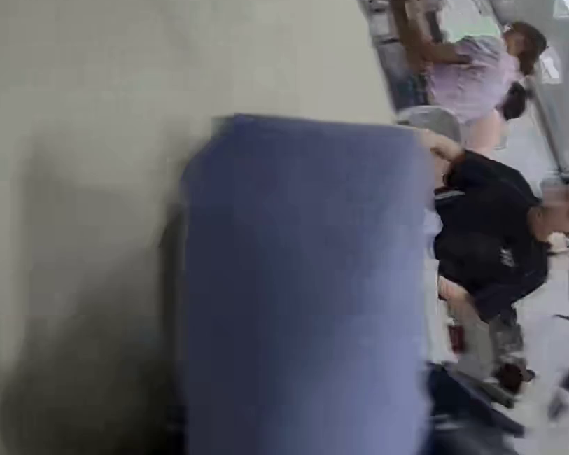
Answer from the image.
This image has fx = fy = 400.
Input: If you stretched a string from the surface at x=505, y=56 straight to the surface at x=496, y=47, how long would it be?
Output: Close to 0.2 feet.
Input: Can you tell if the surface at x=505, y=56 is more than 1.8 feet away from the camera?
Output: Yes.
Input: Let me know the depth of the surface at x=476, y=110.
Output: 5.0 feet.
